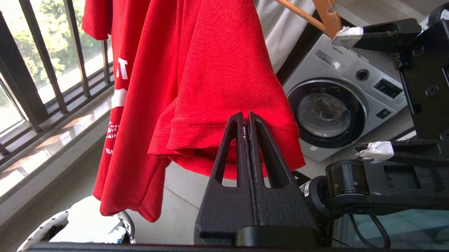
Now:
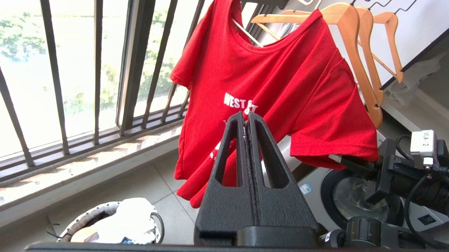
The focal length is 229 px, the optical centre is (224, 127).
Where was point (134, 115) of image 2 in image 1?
[44, 102]
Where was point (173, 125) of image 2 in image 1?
[105, 95]
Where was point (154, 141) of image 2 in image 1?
[89, 122]
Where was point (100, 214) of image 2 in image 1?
[49, 230]
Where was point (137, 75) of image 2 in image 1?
[10, 48]
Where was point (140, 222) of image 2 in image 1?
[102, 222]
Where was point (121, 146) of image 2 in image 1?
[45, 143]
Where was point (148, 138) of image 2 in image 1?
[78, 121]
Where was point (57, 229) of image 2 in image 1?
out of view
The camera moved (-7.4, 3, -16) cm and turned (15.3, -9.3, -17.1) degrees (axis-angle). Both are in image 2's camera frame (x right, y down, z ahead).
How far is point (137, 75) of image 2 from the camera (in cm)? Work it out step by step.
Match in image 1: (10, 48)
Lens distortion: small
Corrected for the turn = (10, 48) rotated by (-15.3, 9.3, 17.1) degrees = (100, 73)
Shift in x = 100 − 137 = -37 px
Pixels from centre = 100 − 224 = -124 px
Depth = (focal length × move right − pixels from centre × move ahead) ÷ shift = (229 × (-7.4) − (-124) × (-16)) ÷ (-37) = (-1694.6 − 1984) ÷ (-37) = -3678.6 ÷ (-37) = 99.4 cm
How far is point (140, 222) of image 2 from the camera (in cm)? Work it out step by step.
Match in image 1: (102, 222)
Lens distortion: small
Corrected for the turn = (102, 222) rotated by (-15.3, 9.3, 17.1) degrees = (101, 252)
Shift in x = 101 − 140 = -39 px
Pixels from centre = 101 − 224 = -123 px
Depth = (focal length × move right − pixels from centre × move ahead) ÷ shift = (229 × (-7.4) − (-123) × (-16)) ÷ (-39) = (-1694.6 − 1968) ÷ (-39) = -3662.6 ÷ (-39) = 93.9 cm
